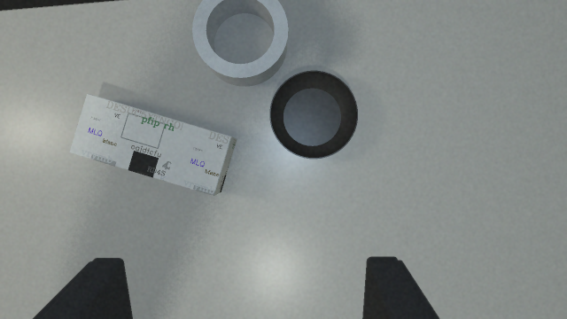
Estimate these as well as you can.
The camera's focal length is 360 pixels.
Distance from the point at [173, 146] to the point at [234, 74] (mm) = 105
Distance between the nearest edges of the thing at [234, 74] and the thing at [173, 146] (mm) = 63
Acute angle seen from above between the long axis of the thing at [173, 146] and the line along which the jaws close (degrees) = 17
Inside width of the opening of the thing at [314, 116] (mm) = 101
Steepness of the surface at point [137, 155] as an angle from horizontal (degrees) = 0
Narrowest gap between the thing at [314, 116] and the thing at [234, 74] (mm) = 19
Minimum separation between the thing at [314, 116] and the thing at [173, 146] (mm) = 45
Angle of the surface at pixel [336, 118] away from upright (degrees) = 89
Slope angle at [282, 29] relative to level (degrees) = 0
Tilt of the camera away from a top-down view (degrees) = 0
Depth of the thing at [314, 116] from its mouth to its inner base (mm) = 24
